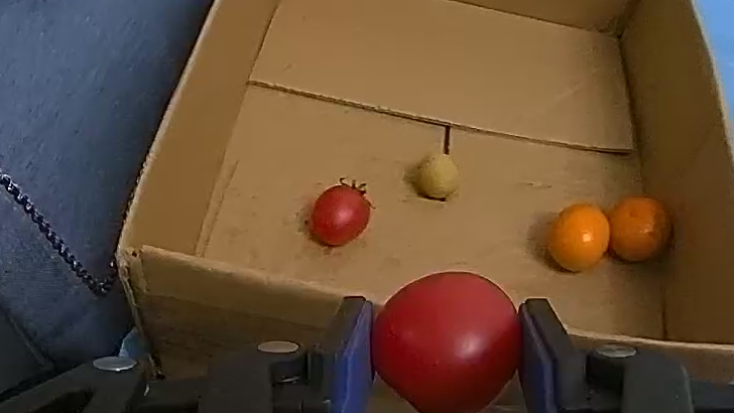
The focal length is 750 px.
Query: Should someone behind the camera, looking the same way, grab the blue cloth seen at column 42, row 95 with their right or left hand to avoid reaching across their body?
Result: left
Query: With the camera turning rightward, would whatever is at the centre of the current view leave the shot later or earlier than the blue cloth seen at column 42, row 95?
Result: later
